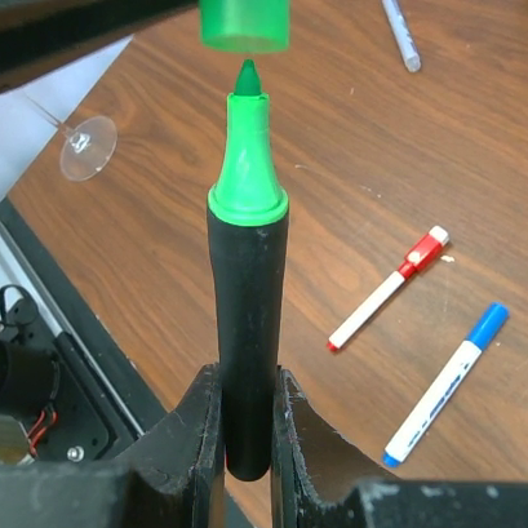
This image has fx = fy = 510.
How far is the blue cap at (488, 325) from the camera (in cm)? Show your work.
True span ≈ 2.9 cm
Edge pixels: (475, 344), (503, 306)
Span in pixels = sqrt((503 - 475)^2 + (344 - 306)^2) = 47 px
Distance from the camera = focal length * true span / span in pixels = 510 * 2.9 / 47 = 31.5 cm
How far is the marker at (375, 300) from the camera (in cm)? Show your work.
True span ≈ 11.2 cm
Edge pixels: (328, 348), (445, 231)
Span in pixels = sqrt((445 - 328)^2 + (348 - 231)^2) = 165 px
Distance from the camera = focal length * true span / span in pixels = 510 * 11.2 / 165 = 34.6 cm
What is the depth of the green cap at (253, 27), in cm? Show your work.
True span ≈ 1.5 cm
Edge pixels: (200, 27), (288, 27)
Span in pixels = 288 - 200 = 88 px
Distance from the camera = focal length * true span / span in pixels = 510 * 1.5 / 88 = 8.7 cm
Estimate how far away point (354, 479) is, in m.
0.073
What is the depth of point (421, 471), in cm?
31.7
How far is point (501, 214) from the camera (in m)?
0.339
